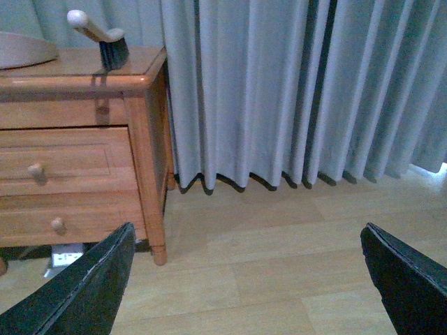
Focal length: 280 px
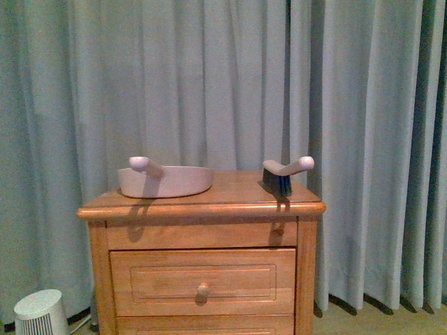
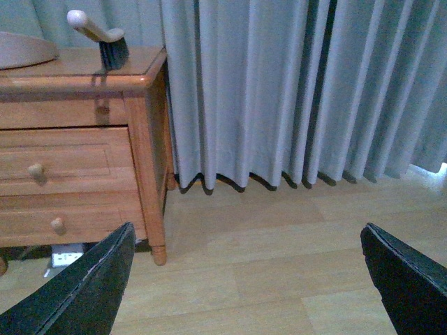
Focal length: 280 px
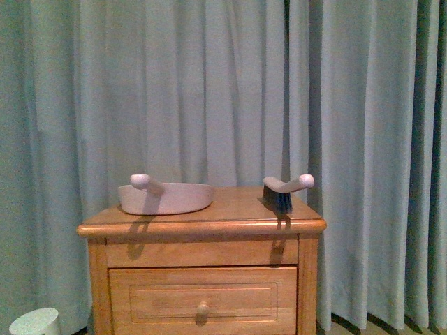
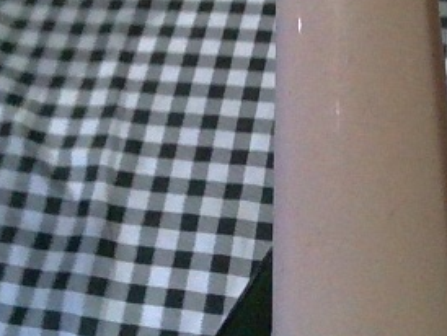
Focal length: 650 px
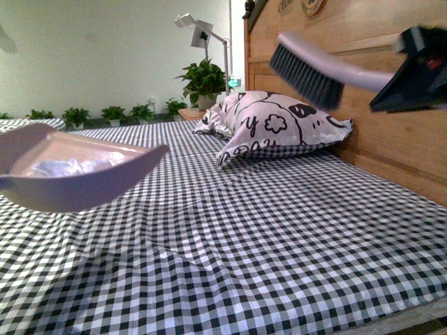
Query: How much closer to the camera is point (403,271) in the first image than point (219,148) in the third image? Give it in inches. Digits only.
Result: 33.3
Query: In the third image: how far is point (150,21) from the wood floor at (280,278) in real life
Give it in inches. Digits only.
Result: 30.6
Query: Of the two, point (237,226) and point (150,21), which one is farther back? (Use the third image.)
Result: point (237,226)
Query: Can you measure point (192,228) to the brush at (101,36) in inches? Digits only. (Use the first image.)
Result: 23.9
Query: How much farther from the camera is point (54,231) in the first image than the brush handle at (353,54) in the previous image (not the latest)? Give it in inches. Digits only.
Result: 21.6
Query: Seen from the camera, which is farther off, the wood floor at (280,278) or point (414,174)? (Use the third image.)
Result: point (414,174)
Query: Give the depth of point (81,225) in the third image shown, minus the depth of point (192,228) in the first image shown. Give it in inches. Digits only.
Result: -11.3
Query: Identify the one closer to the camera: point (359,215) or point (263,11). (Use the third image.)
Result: point (263,11)
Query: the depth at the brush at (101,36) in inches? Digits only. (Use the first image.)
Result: 20.1
